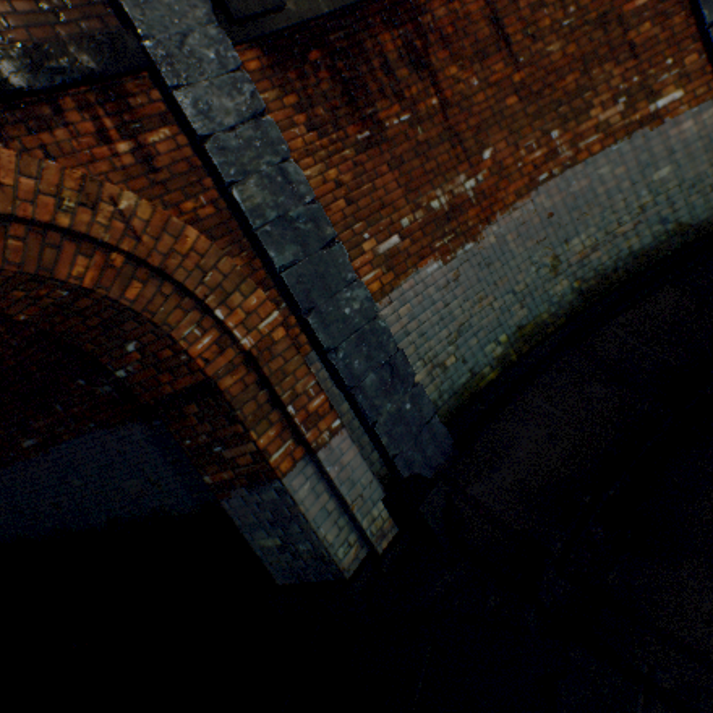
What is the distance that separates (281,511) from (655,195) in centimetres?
539

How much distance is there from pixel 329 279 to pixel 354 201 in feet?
2.94

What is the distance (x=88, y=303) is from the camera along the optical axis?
370 centimetres

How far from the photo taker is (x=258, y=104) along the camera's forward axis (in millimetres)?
4123

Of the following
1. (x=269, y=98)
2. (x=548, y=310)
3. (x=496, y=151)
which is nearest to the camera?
(x=269, y=98)

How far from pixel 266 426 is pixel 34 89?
2.79 m

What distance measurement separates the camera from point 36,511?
27.7 feet

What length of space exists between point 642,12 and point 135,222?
5.69 metres

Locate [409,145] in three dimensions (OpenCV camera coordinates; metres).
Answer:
(0.54, -2.13, 4.99)

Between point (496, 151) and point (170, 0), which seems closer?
point (170, 0)

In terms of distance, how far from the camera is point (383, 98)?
15.9ft

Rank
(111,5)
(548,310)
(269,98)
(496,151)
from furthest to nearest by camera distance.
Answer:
(548,310), (496,151), (269,98), (111,5)

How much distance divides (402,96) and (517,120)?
136cm

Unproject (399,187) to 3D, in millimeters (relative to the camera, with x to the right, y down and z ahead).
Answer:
(436, -1690, 4995)

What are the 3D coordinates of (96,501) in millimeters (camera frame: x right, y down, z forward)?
(-3440, 1895, 7459)

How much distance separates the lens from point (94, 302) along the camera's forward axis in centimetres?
368

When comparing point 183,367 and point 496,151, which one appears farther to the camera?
point 496,151

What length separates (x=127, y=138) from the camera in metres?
3.75

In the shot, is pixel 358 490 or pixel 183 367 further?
pixel 358 490

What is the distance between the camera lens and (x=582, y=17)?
5152 mm

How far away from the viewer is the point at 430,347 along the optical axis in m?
5.24

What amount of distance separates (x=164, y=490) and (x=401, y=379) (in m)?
3.47

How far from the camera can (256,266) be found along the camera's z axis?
169 inches
